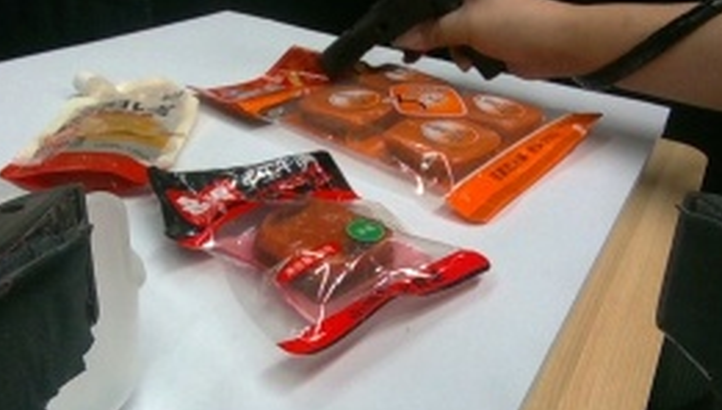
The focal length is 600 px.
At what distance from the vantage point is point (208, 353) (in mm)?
230

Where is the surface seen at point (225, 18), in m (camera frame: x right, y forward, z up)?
(-0.162, 0.700, 0.222)

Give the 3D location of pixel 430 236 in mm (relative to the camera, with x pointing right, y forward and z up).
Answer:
(36, 320, -17)

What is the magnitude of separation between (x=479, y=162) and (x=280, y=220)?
5.84 inches

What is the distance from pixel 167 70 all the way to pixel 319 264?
33.9cm

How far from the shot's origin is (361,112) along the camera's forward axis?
0.417m

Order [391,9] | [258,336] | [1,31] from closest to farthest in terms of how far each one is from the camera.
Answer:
[258,336] → [391,9] → [1,31]

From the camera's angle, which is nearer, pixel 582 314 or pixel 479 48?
pixel 582 314

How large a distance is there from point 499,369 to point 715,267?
0.542ft

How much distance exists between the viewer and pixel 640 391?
0.869ft

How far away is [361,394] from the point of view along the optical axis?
22.1 centimetres

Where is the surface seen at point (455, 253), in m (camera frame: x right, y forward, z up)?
(0.043, 0.283, -0.022)

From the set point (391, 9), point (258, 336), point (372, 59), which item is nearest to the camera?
point (258, 336)

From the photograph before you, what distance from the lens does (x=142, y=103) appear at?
1.384ft

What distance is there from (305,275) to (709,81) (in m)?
0.301

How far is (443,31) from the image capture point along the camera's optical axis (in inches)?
18.17

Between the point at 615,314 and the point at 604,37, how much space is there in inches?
7.91

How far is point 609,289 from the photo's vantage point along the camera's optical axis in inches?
12.93

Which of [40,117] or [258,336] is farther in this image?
[40,117]

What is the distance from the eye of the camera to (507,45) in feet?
1.471

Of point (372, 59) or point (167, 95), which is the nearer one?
point (167, 95)

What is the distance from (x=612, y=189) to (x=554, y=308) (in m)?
0.146

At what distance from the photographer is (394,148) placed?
0.384 meters
